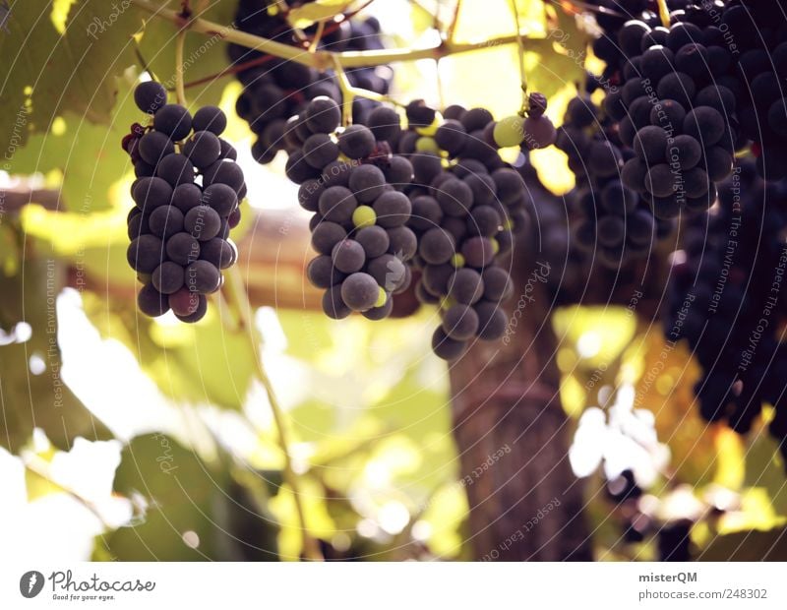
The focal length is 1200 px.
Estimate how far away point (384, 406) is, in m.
0.915
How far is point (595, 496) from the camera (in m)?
0.871
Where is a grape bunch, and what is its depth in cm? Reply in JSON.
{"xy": [460, 218], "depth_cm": 73.3}
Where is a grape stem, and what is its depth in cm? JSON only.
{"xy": [273, 401], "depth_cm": 83.2}
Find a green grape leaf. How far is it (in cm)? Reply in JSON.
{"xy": [186, 509], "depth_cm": 85.0}
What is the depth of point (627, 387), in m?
0.898
